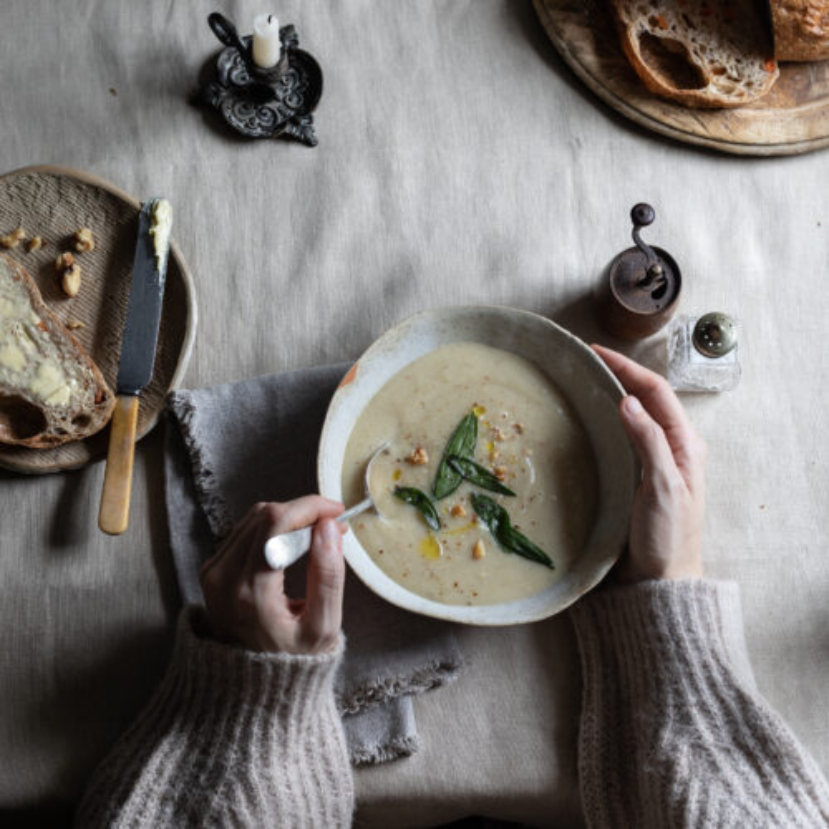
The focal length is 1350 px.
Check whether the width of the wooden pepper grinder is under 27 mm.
no

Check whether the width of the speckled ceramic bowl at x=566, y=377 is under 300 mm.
yes

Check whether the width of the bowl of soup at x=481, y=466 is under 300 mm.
yes

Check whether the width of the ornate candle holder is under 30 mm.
no

